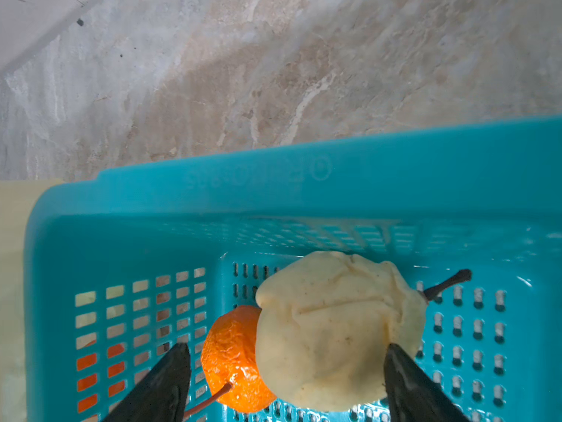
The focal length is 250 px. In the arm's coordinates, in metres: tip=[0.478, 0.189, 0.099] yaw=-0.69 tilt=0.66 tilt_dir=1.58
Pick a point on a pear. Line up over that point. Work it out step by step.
Pear: at (329, 330)
Going straight down, the gripper lands at: (297, 343)
Error right in the picture ≈ 0.013 m
Error up in the picture ≈ 0.006 m
Picture right, in the arm's axes = (cos(yaw), sin(yaw)) = (cos(-0.69), sin(-0.69)) = (0.771, -0.637)
Picture up, in the arm's axes = (-sin(yaw), cos(yaw)) = (0.637, 0.771)
Move = error right × picture right + error up × picture up = 0.013 × (0.771, -0.637) + 0.006 × (0.637, 0.771) = (0.014, -0.004) m
New position = tip + move = (0.478, 0.189) + (0.014, -0.004) = (0.492, 0.185) m
Distance to move = √(0.014² + (-0.004)²) = 0.015 m
Lined up already (within 0.02 m)? 0.015 < 0.02, so yes
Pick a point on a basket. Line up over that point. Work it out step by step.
Basket: at (329, 182)
Going straight down, the gripper lands at: (297, 343)
Error right in the picture ≈ 0.026 m
Error up in the picture ≈ 0.055 m
Picture right, in the arm's axes = (cos(yaw), sin(yaw)) = (cos(-0.69), sin(-0.69)) = (0.771, -0.637)
Picture up, in the arm's axes = (-sin(yaw), cos(yaw)) = (0.637, 0.771)
Move = error right × picture right + error up × picture up = 0.026 × (0.771, -0.637) + 0.055 × (0.637, 0.771) = (0.055, 0.026) m
New position = tip + move = (0.478, 0.189) + (0.055, 0.026) = (0.533, 0.215) m
Distance to move = √(0.055² + 0.026²) = 0.061 m
Lined up already (within 0.02 m)? 0.061 ≥ 0.02, so no
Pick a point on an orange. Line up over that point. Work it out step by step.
Orange: at (231, 358)
Going straight down, the gripper lands at: (297, 343)
Error right in the picture ≈ -0.051 m
Error up in the picture ≈ -0.026 m
Picture right, in the arm's axes = (cos(yaw), sin(yaw)) = (cos(-0.69), sin(-0.69)) = (0.771, -0.637)
Picture up, in the arm's axes = (-sin(yaw), cos(yaw)) = (0.637, 0.771)
Move = error right × picture right + error up × picture up = -0.051 × (0.771, -0.637) + (-0.026) × (0.637, 0.771) = (-0.056, 0.012) m
New position = tip + move = (0.478, 0.189) + (-0.056, 0.012) = (0.422, 0.201) m
Distance to move = √((-0.056)² + 0.012²) = 0.057 m
Lined up already (within 0.02 m)? 0.057 ≥ 0.02, so no
